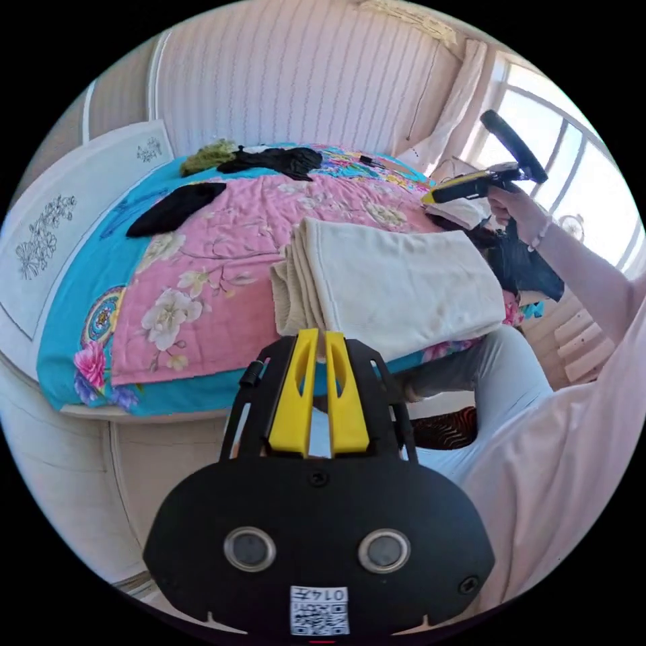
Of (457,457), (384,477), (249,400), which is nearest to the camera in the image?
(384,477)

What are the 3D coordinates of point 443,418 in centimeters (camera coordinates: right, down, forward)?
(28.3, 20.9, 37.2)

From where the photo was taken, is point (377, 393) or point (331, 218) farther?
point (331, 218)

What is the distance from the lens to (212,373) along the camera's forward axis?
26.5 cm

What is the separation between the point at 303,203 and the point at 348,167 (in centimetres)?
67.6

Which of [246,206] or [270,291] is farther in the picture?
[246,206]

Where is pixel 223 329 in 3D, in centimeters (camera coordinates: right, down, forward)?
(-16.6, -0.1, 28.4)

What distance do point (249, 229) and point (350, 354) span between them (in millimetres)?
444

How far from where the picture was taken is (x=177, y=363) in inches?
9.84

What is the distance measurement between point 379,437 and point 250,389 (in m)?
0.057

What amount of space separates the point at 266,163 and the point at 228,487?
1.124 meters

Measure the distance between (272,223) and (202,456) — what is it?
902 millimetres

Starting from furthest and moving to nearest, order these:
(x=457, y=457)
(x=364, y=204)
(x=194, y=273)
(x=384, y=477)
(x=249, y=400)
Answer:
(x=364, y=204) > (x=194, y=273) > (x=457, y=457) > (x=249, y=400) > (x=384, y=477)

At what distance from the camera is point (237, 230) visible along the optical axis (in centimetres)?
40.0

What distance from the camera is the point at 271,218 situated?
44.0 cm

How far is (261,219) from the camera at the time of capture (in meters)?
0.432

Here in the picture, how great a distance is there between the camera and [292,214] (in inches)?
18.50

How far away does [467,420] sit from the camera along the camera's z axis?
0.315 metres

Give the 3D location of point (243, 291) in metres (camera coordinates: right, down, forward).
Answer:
(-0.146, -0.069, 0.317)

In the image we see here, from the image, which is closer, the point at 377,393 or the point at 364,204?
the point at 377,393

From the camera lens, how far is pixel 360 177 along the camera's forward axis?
77.6cm

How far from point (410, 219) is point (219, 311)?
67.5cm

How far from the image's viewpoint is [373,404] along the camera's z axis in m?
0.074
